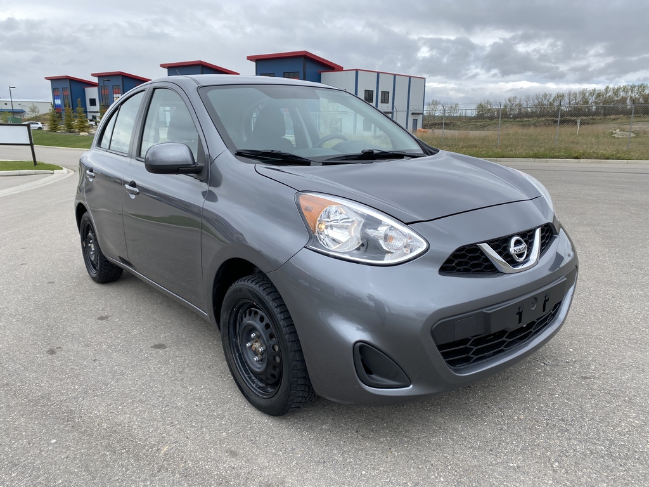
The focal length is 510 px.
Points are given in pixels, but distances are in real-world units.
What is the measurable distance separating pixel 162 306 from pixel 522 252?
280 cm

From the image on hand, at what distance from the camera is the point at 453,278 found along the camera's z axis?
6.72 feet

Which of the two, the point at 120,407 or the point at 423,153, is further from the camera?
the point at 423,153

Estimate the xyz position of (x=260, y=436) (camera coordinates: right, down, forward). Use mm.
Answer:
(-296, 888, 2352)

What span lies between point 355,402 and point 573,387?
132cm

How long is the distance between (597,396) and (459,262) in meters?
1.20

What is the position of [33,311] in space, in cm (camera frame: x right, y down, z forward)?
(-223, 52, 392)

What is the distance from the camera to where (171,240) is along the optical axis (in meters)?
3.00

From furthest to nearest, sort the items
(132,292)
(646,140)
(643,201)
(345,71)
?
(345,71)
(646,140)
(643,201)
(132,292)

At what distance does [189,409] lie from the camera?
258cm

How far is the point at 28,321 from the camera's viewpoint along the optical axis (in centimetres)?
372

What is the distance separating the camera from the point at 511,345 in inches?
90.8

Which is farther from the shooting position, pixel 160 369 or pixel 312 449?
pixel 160 369

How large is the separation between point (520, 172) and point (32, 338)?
3376 mm

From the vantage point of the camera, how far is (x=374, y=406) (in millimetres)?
2100

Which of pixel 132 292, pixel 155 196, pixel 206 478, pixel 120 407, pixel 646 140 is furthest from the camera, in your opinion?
pixel 646 140

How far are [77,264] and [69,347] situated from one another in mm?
2119

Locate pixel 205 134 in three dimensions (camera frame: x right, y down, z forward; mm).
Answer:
(-663, -607, 2838)

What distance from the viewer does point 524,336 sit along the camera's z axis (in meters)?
2.37

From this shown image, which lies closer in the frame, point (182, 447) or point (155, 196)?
point (182, 447)

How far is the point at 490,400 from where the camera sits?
258 cm

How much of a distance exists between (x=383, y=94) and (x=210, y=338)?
49.9m

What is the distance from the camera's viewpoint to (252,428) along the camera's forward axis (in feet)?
7.93
